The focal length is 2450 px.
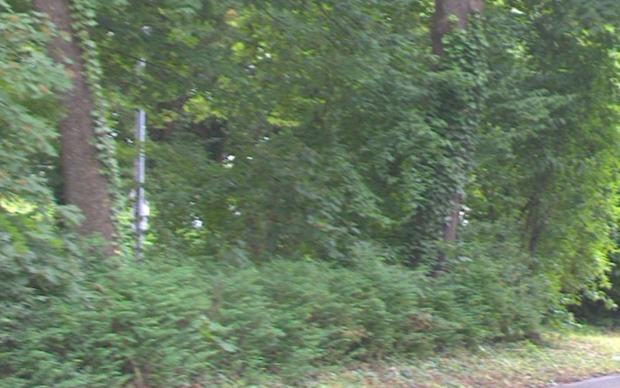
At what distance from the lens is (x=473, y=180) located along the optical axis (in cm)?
2436

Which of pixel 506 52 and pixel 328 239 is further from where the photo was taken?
pixel 506 52

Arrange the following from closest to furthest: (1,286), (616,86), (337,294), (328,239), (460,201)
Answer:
(1,286) < (337,294) < (328,239) < (460,201) < (616,86)

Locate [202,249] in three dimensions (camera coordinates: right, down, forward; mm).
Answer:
(-939, 484, 21513)

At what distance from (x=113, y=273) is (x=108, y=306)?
2.45 ft

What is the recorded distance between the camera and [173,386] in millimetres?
17634

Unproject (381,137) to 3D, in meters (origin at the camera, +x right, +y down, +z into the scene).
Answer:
(0.73, -0.57, 24.80)

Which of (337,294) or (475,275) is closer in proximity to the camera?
(337,294)

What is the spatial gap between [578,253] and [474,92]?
3649 mm

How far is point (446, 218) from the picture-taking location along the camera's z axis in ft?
79.8

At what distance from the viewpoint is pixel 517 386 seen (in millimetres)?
22296

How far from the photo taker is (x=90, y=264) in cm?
1669

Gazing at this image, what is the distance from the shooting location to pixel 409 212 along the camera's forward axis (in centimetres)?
2427

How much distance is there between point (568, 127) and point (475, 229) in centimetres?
233

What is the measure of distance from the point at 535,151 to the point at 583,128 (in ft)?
2.13

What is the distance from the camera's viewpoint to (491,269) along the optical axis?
78.3ft

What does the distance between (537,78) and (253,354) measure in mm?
8238

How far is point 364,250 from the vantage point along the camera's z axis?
22.3 m

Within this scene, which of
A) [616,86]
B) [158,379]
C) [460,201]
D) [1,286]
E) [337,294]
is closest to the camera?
[1,286]

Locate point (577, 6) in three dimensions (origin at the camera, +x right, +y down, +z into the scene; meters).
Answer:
(2.94, -2.05, 26.86)

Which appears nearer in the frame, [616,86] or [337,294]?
[337,294]

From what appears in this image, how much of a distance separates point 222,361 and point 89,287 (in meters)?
1.91

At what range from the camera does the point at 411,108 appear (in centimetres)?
2450
